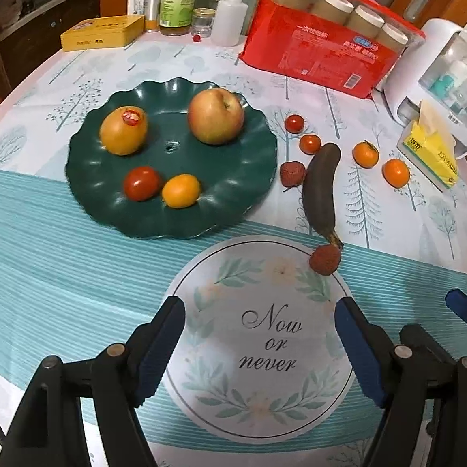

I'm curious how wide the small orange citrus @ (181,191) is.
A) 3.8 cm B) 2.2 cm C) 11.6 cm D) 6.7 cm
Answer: A
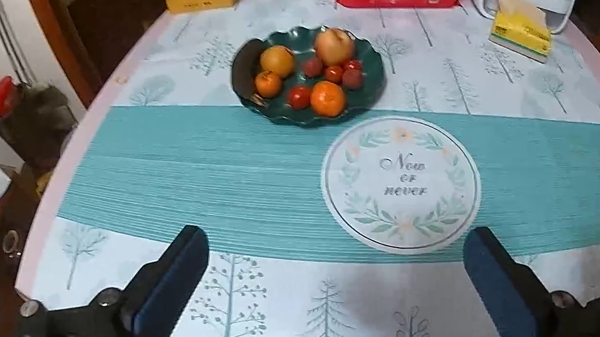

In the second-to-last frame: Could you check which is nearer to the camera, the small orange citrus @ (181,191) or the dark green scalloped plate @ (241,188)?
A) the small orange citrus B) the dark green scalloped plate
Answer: A
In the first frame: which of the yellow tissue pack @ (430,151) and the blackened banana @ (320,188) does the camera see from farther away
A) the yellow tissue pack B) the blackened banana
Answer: A
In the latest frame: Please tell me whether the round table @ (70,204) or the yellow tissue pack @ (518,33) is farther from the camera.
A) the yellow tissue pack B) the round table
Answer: A
